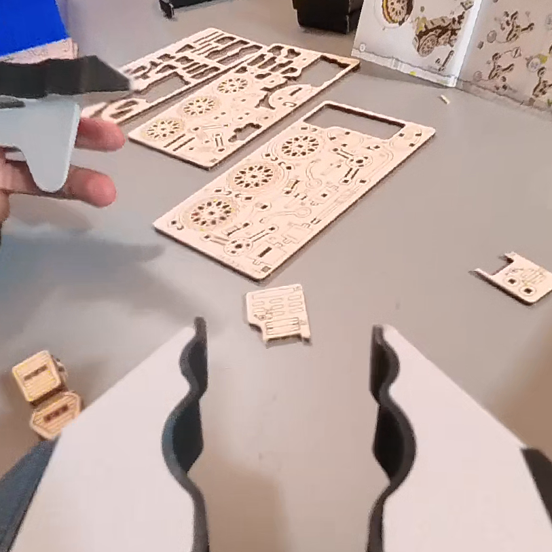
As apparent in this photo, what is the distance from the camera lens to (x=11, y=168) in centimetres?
32.5

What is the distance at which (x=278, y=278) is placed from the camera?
286mm

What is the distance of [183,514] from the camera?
0.07 metres

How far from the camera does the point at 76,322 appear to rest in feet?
0.93

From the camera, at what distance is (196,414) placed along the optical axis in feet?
0.36

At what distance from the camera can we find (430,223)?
30.0cm

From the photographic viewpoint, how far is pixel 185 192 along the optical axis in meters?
0.36

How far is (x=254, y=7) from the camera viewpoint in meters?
0.59
